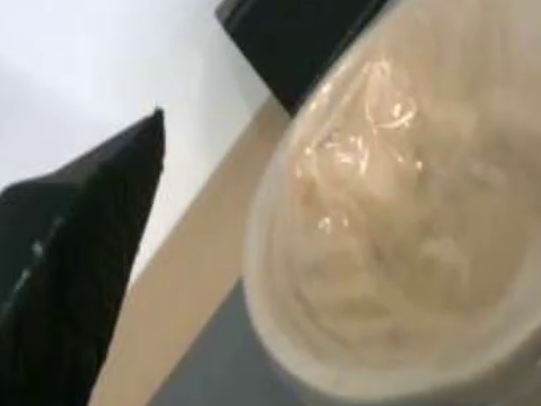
The spot at (33, 384) has a depth from the camera of 0.089 m.
The spot at (493, 345) has a depth from the camera of 0.146 m.
The spot at (100, 321) has a depth from the camera of 0.106 m.
